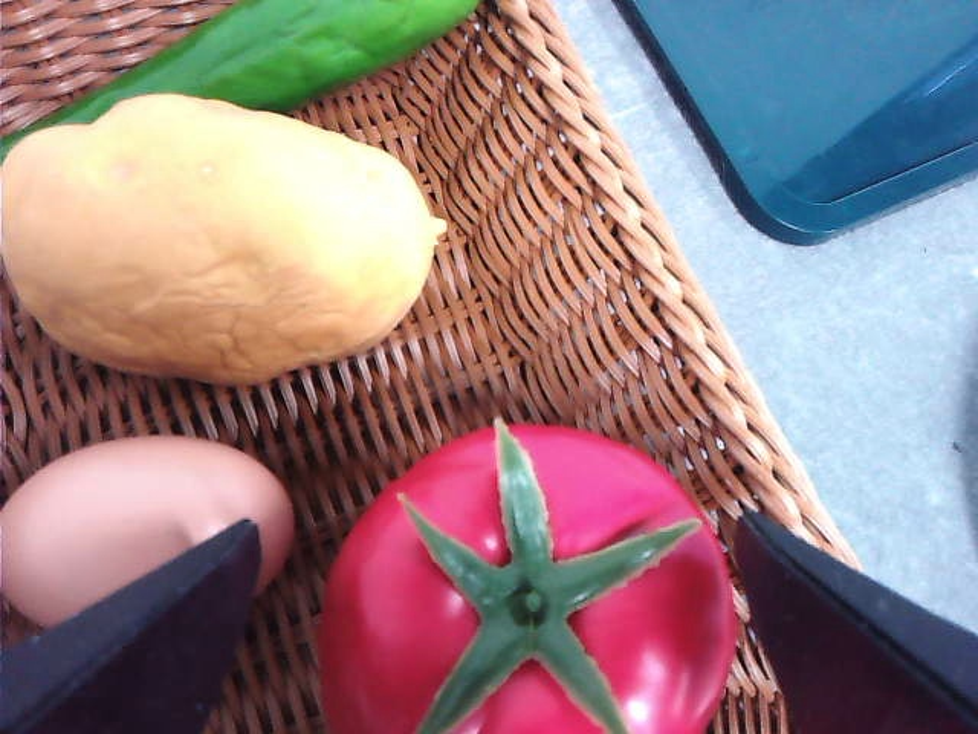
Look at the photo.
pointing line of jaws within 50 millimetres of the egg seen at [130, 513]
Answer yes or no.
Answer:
no
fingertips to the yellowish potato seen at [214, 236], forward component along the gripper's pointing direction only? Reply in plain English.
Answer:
Depth-wise, along the approach, the yellowish potato seen at [214, 236] lies in front of the fingers by 40 millimetres.
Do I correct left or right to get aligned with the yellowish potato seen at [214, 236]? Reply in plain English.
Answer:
Horizontally, the yellowish potato seen at [214, 236] is offset from the gripper to the left.
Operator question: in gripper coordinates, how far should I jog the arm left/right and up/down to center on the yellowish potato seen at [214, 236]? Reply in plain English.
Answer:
The in-plane displacement from the gripper axis to the yellowish potato seen at [214, 236] amounts to 60 millimetres left and 46 millimetres up.
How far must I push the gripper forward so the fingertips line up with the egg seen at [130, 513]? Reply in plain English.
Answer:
Counting only the direction the gripper points, the egg seen at [130, 513] is ahead of the jaw tips by 19 millimetres.
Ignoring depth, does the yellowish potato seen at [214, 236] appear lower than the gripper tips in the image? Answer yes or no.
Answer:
No.
